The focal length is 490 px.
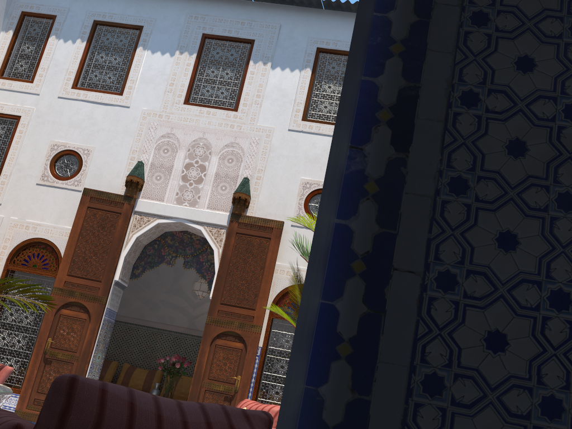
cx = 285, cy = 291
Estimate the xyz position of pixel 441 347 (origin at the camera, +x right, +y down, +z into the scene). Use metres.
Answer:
(0.08, 0.03, 0.26)

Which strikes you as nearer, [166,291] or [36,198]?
[36,198]

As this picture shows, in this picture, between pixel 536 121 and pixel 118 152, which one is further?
pixel 118 152

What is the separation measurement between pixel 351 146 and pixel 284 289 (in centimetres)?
475

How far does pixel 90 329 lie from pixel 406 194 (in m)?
5.17

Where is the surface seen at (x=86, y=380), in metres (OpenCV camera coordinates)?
(-0.39, 0.18, 0.96)

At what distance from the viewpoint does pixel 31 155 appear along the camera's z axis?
18.4 feet

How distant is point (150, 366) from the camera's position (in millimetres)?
7282

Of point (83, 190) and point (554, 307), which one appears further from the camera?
point (83, 190)

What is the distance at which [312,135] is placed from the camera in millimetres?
5444

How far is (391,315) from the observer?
0.27m

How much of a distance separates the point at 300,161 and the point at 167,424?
4.69m

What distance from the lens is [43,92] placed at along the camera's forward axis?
19.0 feet

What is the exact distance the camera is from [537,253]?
271 mm

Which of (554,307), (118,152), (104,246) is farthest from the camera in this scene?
(118,152)

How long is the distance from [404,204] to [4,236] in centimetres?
603

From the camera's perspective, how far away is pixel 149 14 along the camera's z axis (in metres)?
5.96

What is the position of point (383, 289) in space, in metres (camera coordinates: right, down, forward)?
(0.05, 0.00, 0.27)

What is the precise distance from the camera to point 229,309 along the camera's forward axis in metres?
4.97

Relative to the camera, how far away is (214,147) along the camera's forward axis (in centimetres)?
548

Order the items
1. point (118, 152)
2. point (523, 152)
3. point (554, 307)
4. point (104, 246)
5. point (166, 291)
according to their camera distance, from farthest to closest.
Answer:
point (166, 291) > point (118, 152) > point (104, 246) > point (523, 152) > point (554, 307)

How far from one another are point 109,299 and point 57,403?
4.45 meters

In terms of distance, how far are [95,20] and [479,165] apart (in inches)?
276
